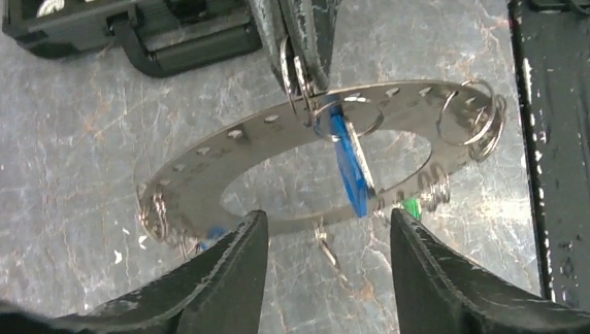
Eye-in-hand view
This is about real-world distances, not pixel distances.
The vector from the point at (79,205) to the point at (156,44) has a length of 16.9 centimeters.
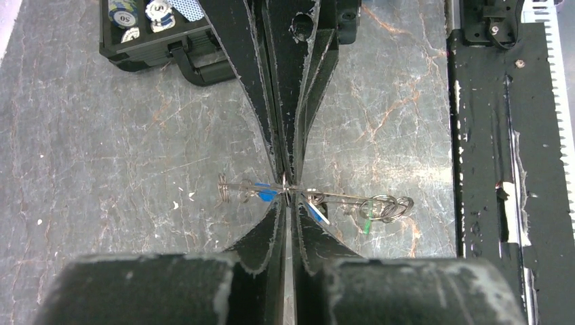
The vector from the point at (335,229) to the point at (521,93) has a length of 28.9 centimeters.
